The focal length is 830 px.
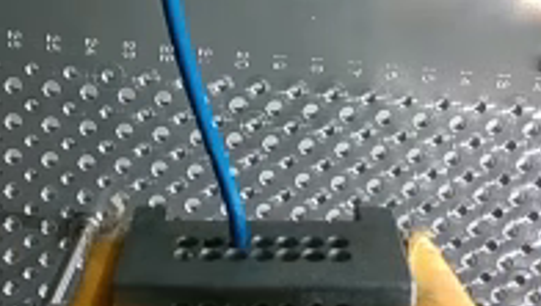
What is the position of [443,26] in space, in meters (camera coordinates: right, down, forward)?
(0.090, -0.066, 0.436)

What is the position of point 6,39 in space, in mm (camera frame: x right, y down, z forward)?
(-138, -59, 431)

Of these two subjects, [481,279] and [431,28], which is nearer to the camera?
[431,28]

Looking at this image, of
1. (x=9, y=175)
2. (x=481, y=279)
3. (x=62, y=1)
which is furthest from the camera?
(x=481, y=279)

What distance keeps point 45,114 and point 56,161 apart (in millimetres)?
28

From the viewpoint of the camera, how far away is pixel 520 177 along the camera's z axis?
465 mm

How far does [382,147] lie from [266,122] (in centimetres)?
6.6

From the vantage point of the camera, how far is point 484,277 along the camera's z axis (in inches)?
19.15

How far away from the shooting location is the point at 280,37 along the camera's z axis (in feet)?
1.428

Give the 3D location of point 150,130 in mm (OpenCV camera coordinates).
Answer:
(-65, -12, 449)

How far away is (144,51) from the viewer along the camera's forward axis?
435 millimetres

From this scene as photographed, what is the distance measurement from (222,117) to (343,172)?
2.92 inches

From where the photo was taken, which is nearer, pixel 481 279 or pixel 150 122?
pixel 150 122

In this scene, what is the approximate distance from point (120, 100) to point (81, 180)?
51mm

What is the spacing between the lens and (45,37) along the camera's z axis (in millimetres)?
432

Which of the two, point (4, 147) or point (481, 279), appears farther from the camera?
point (481, 279)

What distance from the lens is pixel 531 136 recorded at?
45.7 cm

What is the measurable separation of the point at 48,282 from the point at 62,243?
0.085 ft

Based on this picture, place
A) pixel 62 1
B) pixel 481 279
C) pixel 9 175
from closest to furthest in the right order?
1. pixel 62 1
2. pixel 9 175
3. pixel 481 279

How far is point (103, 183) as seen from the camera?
459 mm

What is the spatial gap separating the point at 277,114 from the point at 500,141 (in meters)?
0.123

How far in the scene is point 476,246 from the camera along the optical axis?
477mm

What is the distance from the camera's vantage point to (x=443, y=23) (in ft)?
1.430
